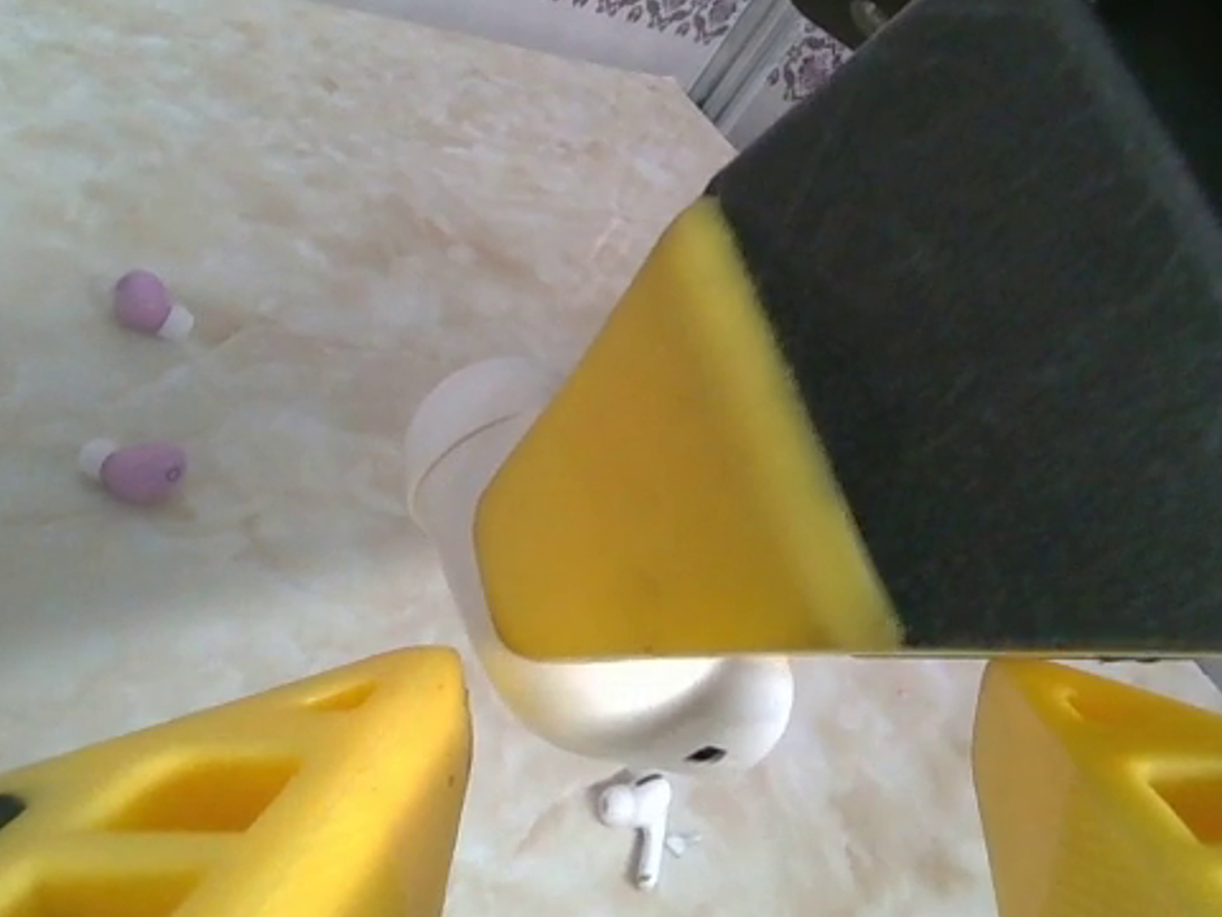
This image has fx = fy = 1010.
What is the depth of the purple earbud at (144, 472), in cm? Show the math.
True span ≈ 2.8 cm
Endpoints: (79, 468), (180, 475)
Span in the image = √((180 − 79)² + (475 − 468)²) = 101 px
Depth = focal length × true span / span in the image = 1010 × 2.8 / 101 = 28.0 cm
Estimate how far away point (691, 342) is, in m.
0.075
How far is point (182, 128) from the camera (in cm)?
42.9
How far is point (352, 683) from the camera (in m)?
0.081
